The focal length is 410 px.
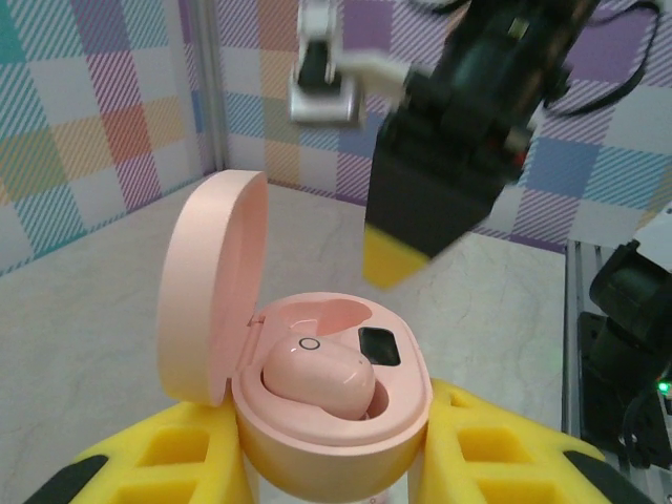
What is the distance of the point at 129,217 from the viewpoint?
2.378ft

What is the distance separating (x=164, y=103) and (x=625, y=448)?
856 millimetres

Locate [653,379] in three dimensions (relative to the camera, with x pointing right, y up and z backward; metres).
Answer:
(0.313, -0.122, -0.395)

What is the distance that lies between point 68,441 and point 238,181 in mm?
403

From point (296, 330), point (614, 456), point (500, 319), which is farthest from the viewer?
point (500, 319)

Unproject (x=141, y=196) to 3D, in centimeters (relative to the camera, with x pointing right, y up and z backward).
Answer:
(-36.4, 10.9, -79.0)

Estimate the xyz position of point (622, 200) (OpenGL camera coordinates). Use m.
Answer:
(0.458, 0.084, -0.639)

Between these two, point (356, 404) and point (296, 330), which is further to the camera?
point (296, 330)

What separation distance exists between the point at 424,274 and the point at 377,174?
431 millimetres

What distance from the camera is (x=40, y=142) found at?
0.60m

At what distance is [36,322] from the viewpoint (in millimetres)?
490

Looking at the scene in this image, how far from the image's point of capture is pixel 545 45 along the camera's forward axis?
0.19 m

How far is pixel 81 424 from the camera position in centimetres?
37.6

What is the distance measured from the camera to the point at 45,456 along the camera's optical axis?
350 millimetres

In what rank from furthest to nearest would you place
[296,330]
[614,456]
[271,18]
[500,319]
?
1. [271,18]
2. [500,319]
3. [614,456]
4. [296,330]

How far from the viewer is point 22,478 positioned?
0.34 m

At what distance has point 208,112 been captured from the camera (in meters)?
0.88

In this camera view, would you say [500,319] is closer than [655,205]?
Yes

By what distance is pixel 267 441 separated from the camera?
0.07 m

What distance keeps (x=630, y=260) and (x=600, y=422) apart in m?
0.15

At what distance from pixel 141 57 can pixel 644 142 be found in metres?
0.82

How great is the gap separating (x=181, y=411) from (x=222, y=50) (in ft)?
2.96
